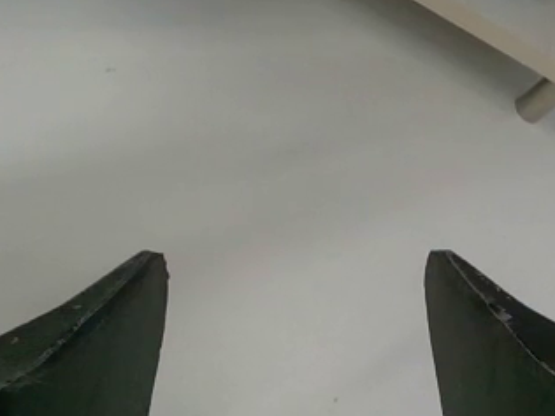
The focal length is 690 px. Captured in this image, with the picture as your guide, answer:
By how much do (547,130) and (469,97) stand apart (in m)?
0.082

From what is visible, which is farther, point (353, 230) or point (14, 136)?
point (353, 230)

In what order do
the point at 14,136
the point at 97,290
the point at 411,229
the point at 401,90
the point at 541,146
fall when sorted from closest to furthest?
the point at 97,290
the point at 14,136
the point at 411,229
the point at 401,90
the point at 541,146

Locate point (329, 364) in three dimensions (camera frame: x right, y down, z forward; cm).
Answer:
(2.8, 8.2, 36.4)

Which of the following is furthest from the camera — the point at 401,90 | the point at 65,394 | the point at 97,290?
the point at 401,90

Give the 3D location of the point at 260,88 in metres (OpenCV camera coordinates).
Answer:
(-0.010, -0.076, 0.434)

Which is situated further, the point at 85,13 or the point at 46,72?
the point at 85,13

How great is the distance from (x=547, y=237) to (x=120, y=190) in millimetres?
310

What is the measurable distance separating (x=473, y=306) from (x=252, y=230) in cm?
27.4

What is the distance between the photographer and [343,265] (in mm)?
398

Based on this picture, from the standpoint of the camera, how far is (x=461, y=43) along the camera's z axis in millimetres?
560

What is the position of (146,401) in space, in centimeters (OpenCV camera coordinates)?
(-2.5, 3.7, 13.5)

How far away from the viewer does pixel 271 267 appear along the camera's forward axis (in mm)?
376

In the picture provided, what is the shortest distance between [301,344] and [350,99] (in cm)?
18.3

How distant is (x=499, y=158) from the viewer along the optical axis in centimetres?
51.2

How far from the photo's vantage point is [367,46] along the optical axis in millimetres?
502

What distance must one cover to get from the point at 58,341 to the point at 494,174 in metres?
0.448

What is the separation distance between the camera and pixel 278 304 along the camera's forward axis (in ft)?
1.204

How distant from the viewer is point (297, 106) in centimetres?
44.1

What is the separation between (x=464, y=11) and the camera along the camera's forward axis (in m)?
0.468

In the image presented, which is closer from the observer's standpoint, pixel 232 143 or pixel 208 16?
pixel 232 143

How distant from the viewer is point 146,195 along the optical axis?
0.362m

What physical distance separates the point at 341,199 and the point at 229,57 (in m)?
0.115
